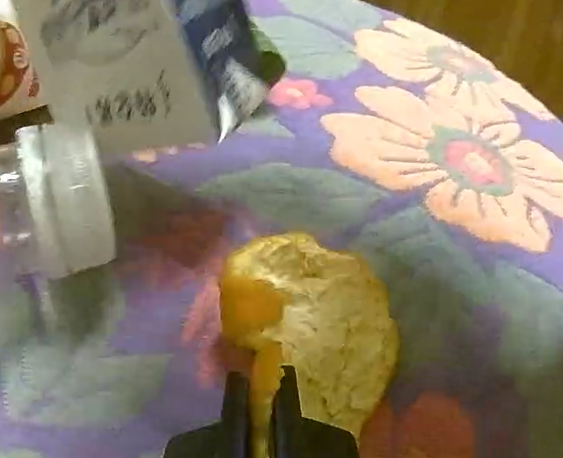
* **orange peel pixel:** <326, 320>
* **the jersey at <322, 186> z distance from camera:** jersey not visible
* **camera proximity the spot at pixel <507, 235> vs the spot at pixel <73, 68>:** the spot at pixel <73, 68>
